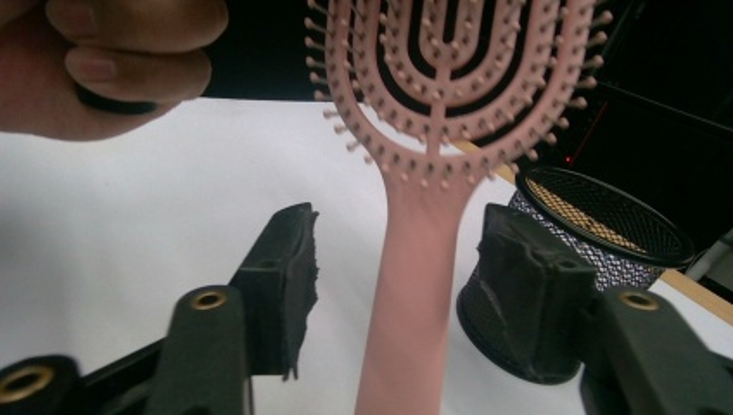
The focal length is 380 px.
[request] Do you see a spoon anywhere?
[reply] No
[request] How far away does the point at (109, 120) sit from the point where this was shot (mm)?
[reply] 129
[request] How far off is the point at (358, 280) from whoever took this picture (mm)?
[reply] 249
